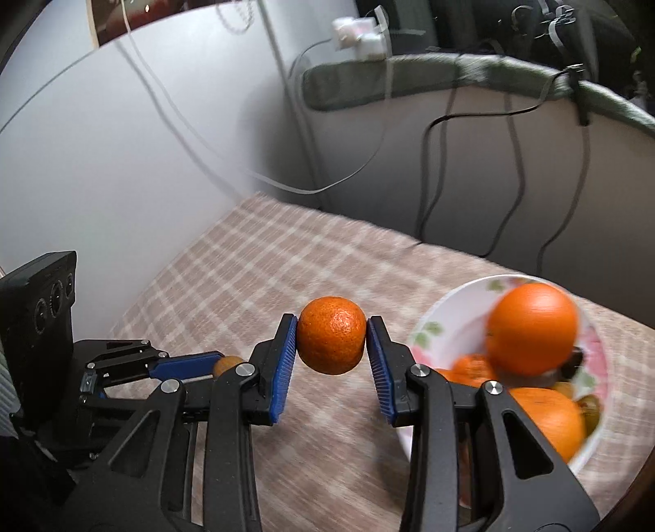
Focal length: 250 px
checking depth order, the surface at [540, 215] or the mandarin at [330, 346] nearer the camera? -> the mandarin at [330, 346]
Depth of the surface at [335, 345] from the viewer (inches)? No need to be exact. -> approximately 4 inches
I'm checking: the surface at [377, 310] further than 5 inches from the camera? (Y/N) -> Y
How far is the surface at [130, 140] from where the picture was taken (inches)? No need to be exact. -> approximately 10 inches
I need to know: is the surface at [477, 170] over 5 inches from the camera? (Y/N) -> Y
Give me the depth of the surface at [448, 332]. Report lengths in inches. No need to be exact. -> approximately 7 inches
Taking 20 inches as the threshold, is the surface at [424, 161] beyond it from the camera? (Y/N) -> N
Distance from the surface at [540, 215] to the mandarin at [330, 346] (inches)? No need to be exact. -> approximately 14 inches
